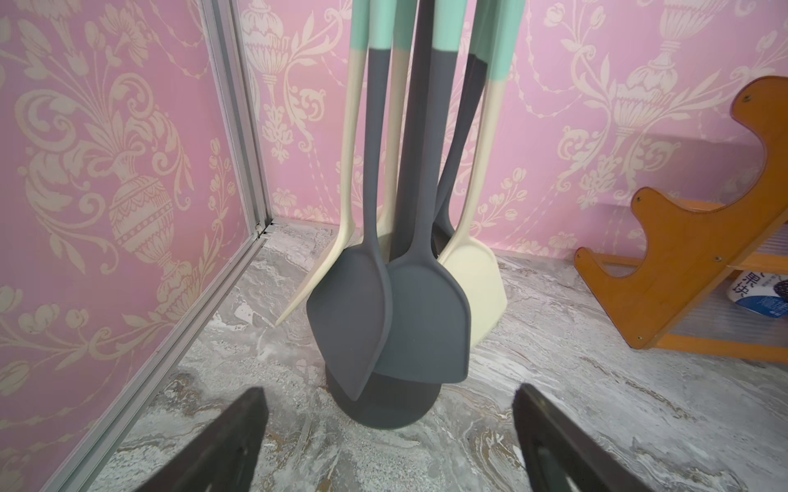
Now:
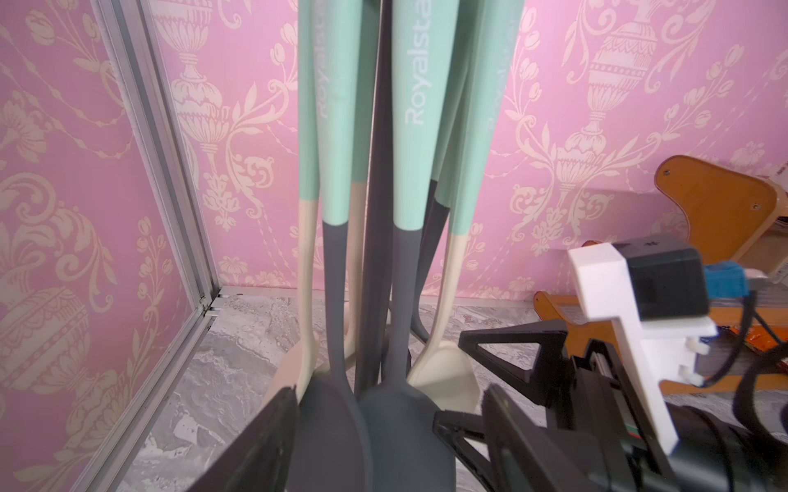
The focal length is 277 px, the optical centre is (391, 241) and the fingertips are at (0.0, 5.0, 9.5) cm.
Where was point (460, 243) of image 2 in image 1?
[497, 90]
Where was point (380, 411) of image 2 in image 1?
[405, 278]
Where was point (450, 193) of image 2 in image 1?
[489, 47]
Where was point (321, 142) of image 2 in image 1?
out of view
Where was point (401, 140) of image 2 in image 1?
out of view
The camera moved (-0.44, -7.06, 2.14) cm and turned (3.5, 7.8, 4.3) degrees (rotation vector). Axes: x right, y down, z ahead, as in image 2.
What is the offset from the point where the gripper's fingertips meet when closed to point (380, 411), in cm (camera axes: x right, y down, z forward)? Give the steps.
Same point in image 1: (405, 278)
Lens distortion: small
With the camera's turn undone = (405, 278) rotated by (-3.5, -7.8, -4.3) degrees = (371, 296)
Shift in y = 296 - 411 = -115 px
Pixels from centre = 296 - 241 = 55 px
Depth = (focal length * move down - pixels from centre * move ahead) / shift = (277 * (-7.06) - 55 * 2.14) / (-115) = (-1955.62 - 117.7) / (-115) = -2073.32 / (-115) = 18.0 cm
Right of the camera: about -0.7 cm
Down from the camera: about 10.3 cm
Offset = (right, down, depth) - fingertips = (-0.7, 10.3, 18.0) - (0.0, 5.0, 9.5) = (-0.7, 5.3, 8.5) cm
If I closed now, would that point be between the fingertips? no
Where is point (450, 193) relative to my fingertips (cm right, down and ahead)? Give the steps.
Same point in image 1: (489, 47)
Lens distortion: small
With the camera's turn undone = (489, 47) rotated by (-3.5, -7.8, -4.3) degrees = (432, 72)
Shift in y = 72 - 193 = -121 px
Pixels from centre = 72 - 241 = -169 px
Depth = (focal length * move down - pixels from centre * move ahead) / shift = (277 * (-7.06) - (-169) * 2.14) / (-121) = (-1955.62 - (-361.66)) / (-121) = -1593.96 / (-121) = 13.2 cm
Right of the camera = (x - centre x) * depth / focal length = (450 - 391) * 13.2 / 277 = 2.8 cm
Down from the camera = (y - centre y) * depth / focal length = (193 - 241) * 13.2 / 277 = -2.3 cm
Offset = (right, down, depth) - fingertips = (2.8, -2.3, 13.2) - (0.0, 5.0, 9.5) = (2.8, -7.3, 3.7) cm
If I closed now, would that point be between the fingertips? no
